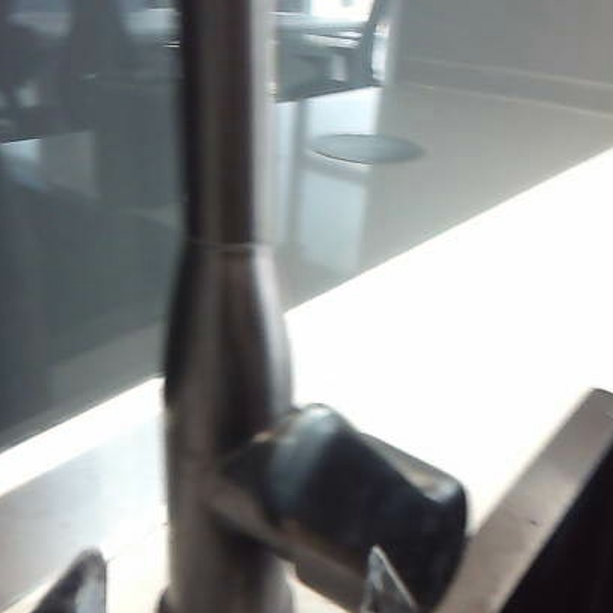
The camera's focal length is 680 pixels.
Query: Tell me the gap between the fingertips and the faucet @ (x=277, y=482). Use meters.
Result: I estimate 0.086 m.
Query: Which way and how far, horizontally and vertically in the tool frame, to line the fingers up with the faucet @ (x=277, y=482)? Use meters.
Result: Go 0.002 m right and 0.049 m down.
